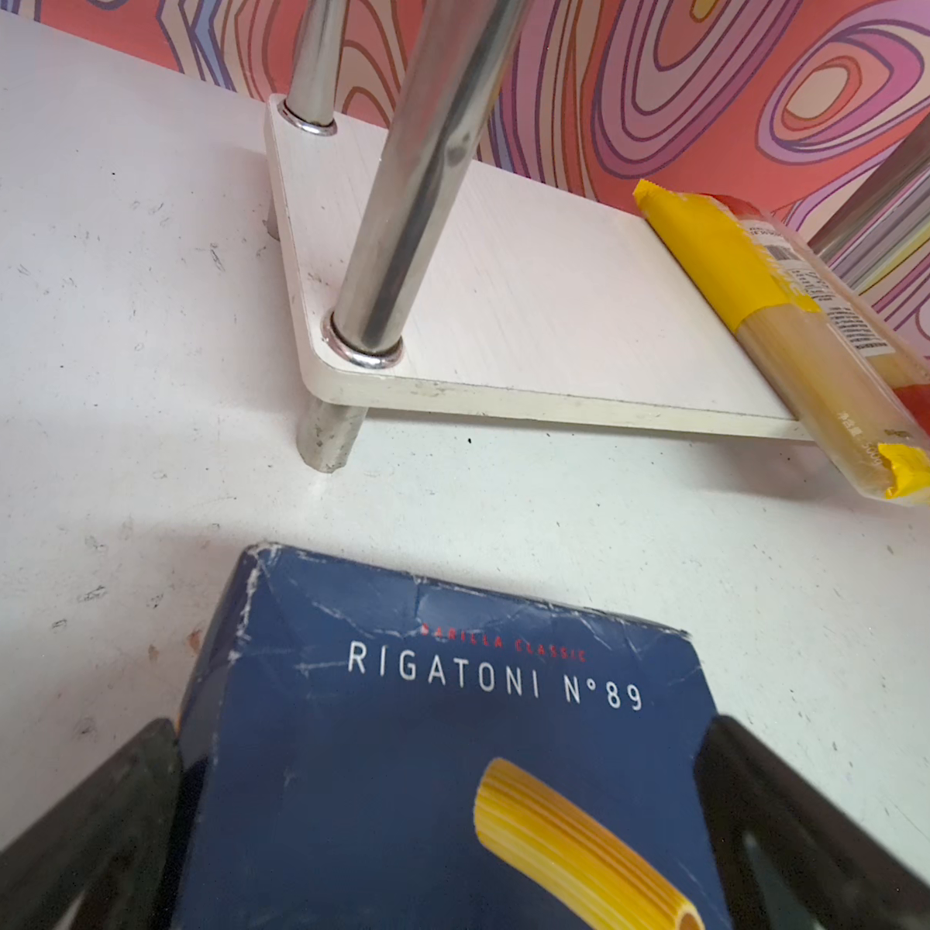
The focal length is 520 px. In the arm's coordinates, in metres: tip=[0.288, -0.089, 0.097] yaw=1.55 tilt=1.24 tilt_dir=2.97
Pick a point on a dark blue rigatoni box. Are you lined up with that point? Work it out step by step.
Dark blue rigatoni box: pixel (439, 744)
Where the gripper would land if lowered straight down: (391, 785)
Offset right in the picture ≈ 0.011 m
Offset up in the picture ≈ 0.008 m
Picture right, in the arm's axes = (cos(yaw), sin(yaw)) = (cos(1.55), sin(1.55)) = (0.021, 1.000)
Picture up, in the arm's axes = (-sin(yaw), cos(yaw)) = (-1.000, 0.021)
Move = offset right × picture right + offset up × picture up = 0.011 × (0.021, 1.000) + 0.008 × (-1.000, 0.021) = (-0.008, 0.011) m
Goal = tip + move = (0.288, -0.089) + (-0.008, 0.011) = (0.280, -0.078) m
Distance to move = √((-0.008)² + 0.011²) = 0.014 m
Lined up (within 0.02 m)? 0.014 < 0.02, so yes
